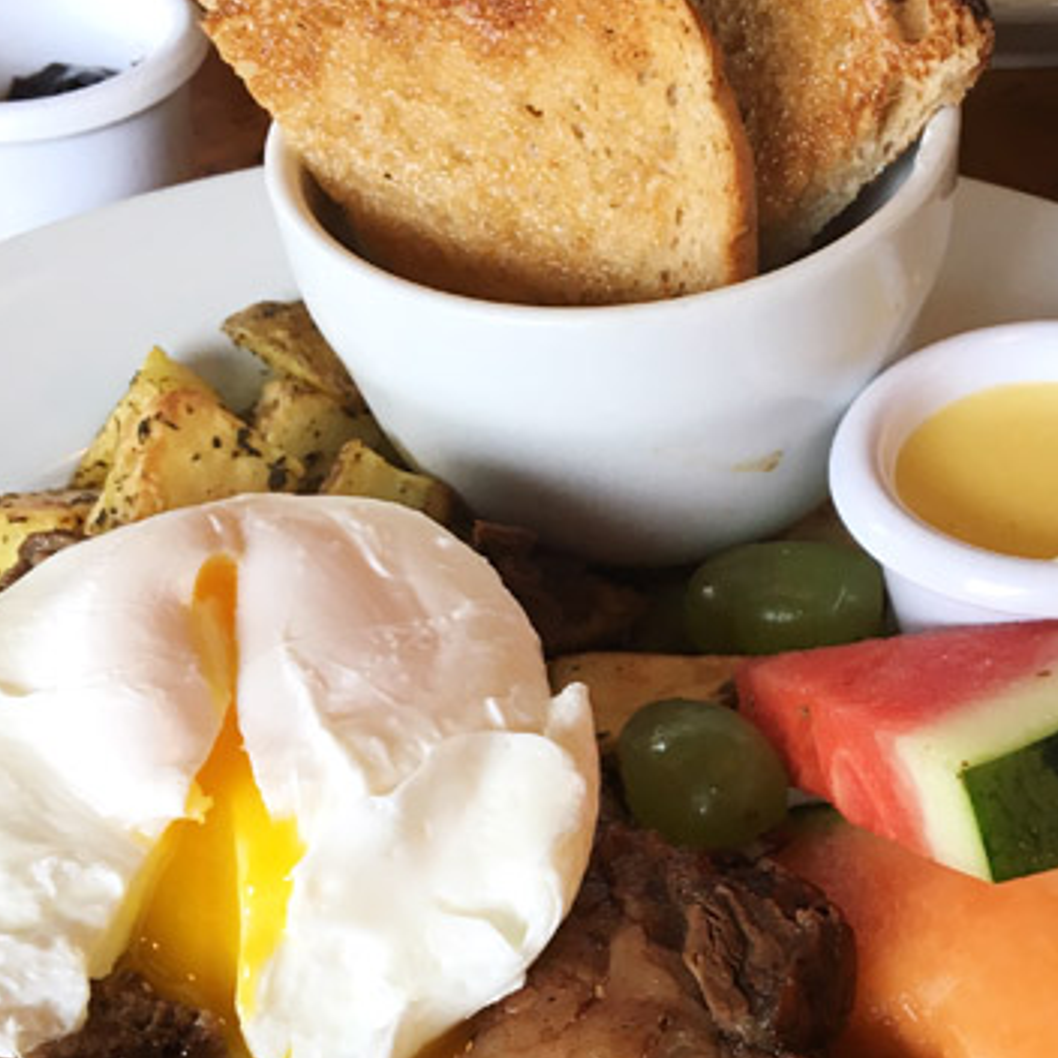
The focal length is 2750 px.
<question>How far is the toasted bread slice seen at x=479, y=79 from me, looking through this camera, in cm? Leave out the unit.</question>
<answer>36.5</answer>
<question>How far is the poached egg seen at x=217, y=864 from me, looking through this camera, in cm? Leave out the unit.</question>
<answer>32.3</answer>
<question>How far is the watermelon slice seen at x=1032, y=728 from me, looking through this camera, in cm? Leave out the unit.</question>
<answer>31.9</answer>
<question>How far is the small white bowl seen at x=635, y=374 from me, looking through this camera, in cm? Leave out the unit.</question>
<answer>36.0</answer>
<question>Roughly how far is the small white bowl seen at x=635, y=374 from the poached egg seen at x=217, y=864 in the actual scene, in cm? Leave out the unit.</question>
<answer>8.7</answer>
